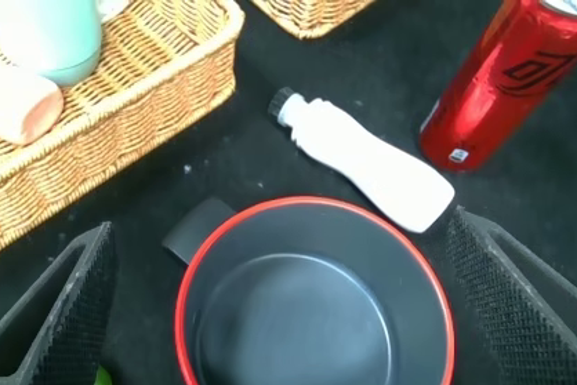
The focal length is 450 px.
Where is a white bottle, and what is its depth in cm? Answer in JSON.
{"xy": [401, 184], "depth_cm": 31.2}
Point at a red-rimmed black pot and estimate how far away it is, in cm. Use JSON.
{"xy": [315, 330], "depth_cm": 29.7}
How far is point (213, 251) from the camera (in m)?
0.251
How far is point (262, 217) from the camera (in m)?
0.262
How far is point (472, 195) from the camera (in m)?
0.352
